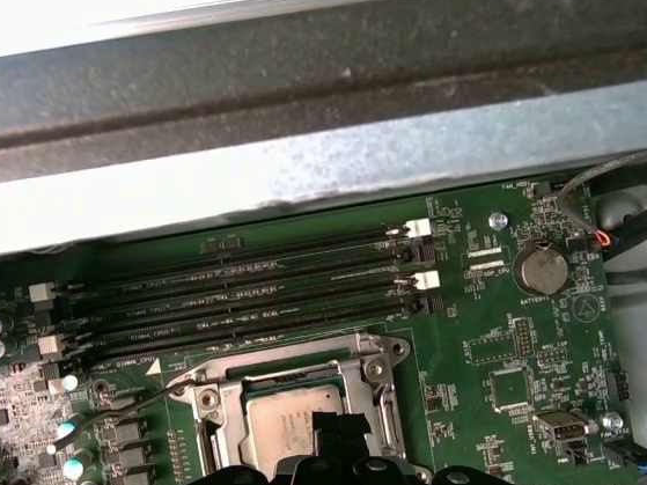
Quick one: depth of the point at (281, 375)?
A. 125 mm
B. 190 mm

B. 190 mm

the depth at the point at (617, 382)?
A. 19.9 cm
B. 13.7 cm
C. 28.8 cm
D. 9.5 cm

A. 19.9 cm

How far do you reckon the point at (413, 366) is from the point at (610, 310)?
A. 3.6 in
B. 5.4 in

A. 3.6 in

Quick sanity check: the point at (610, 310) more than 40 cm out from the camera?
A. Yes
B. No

B. No

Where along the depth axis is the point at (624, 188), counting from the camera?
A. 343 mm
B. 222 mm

B. 222 mm

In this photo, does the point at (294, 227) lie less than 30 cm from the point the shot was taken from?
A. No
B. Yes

B. Yes

